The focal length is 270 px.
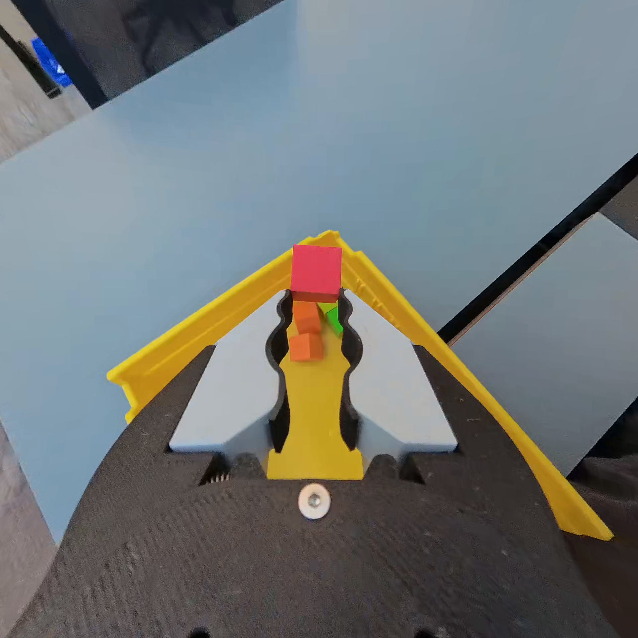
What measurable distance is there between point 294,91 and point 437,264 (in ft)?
1.129

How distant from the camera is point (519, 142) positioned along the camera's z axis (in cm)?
36.8

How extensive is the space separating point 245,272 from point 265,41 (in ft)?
1.350

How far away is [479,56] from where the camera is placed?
412mm

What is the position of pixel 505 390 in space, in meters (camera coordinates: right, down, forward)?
(0.198, 0.076, 0.284)

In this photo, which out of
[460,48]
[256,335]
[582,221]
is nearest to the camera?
[256,335]

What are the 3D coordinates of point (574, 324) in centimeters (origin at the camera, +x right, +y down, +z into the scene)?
(28.6, 0.7, 29.9)

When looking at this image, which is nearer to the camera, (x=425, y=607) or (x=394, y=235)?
(x=425, y=607)

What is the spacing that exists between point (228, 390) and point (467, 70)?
57.5 centimetres

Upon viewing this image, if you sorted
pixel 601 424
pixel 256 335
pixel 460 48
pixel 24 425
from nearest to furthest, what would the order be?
pixel 256 335 → pixel 601 424 → pixel 24 425 → pixel 460 48

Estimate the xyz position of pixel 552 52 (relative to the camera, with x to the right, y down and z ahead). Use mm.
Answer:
(358, -409, 410)

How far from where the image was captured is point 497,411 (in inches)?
7.33

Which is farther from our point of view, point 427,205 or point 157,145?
point 157,145

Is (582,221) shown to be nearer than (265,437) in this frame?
No

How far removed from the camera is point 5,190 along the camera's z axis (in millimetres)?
378

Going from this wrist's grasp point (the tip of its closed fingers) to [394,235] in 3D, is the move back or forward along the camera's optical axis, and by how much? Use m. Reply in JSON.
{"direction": "forward", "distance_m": 0.185}

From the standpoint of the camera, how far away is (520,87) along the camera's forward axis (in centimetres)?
39.3

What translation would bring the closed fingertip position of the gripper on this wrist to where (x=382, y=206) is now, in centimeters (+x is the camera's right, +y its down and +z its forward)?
(8.3, -13.3, 19.7)

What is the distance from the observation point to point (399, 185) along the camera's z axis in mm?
357

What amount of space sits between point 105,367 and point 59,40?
0.555m

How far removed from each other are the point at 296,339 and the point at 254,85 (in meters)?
0.409

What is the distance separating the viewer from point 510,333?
300 mm

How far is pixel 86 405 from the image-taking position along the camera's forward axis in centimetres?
29.6

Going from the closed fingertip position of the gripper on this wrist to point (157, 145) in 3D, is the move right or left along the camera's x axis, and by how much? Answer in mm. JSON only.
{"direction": "left", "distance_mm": 235}

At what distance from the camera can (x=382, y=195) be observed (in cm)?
35.4

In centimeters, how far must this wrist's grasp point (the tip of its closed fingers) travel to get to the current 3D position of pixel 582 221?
41.6

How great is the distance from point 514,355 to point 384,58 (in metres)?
0.478
